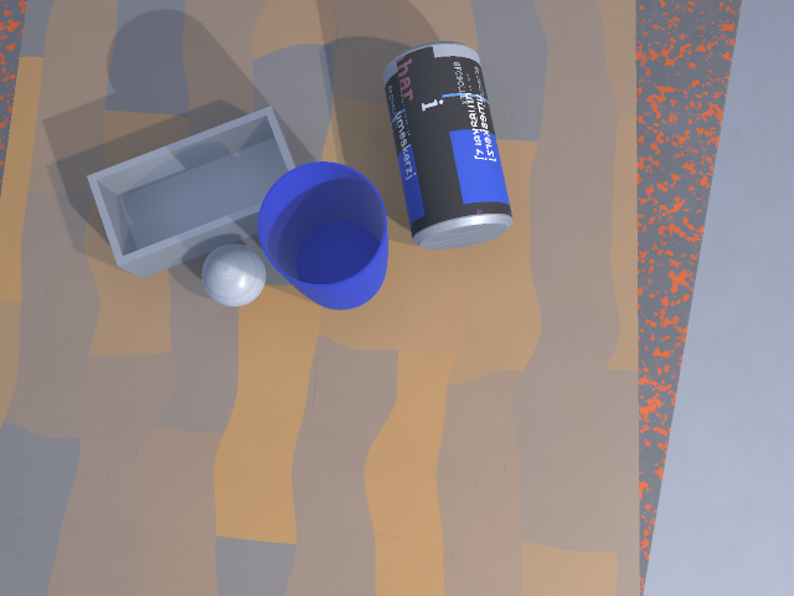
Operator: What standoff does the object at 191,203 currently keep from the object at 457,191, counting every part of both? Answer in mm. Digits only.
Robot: 63
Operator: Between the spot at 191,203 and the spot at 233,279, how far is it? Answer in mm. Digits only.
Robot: 81
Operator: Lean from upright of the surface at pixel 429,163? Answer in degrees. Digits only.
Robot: 62
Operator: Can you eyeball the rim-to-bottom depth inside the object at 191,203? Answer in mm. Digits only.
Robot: 37
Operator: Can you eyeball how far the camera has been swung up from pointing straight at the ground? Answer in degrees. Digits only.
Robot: 9
